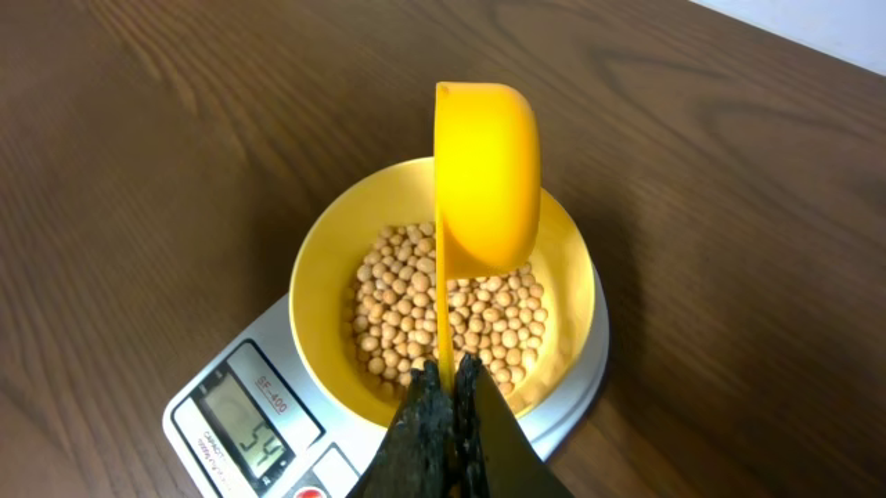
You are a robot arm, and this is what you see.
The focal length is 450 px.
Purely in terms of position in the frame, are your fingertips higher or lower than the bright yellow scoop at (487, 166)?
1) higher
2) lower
2)
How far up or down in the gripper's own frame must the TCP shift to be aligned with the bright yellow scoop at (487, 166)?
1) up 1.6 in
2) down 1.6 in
1)
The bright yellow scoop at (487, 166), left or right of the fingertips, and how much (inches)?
right 0.5 in
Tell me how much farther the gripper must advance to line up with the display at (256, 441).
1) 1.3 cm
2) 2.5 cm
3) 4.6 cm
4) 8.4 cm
4)
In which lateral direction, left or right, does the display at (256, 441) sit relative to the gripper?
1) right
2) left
2)
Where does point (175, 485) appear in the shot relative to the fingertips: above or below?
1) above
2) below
2)
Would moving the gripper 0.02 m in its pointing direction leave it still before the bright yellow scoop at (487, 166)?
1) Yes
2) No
1)
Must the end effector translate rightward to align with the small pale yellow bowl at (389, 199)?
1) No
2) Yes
1)
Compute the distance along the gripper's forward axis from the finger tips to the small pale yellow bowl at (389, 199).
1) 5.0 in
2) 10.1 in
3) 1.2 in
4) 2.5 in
1)
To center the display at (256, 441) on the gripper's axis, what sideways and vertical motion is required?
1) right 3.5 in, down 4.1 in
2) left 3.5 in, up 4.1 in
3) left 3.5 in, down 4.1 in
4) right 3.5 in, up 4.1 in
3)
